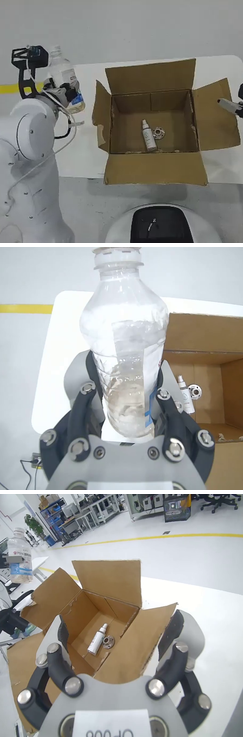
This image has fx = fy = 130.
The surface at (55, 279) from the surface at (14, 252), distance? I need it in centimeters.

About 72.5 centimeters.

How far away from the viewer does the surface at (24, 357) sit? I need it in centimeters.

About 114.4 centimeters.

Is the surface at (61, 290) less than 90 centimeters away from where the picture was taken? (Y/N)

N.

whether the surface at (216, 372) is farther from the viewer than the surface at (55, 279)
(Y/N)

N.

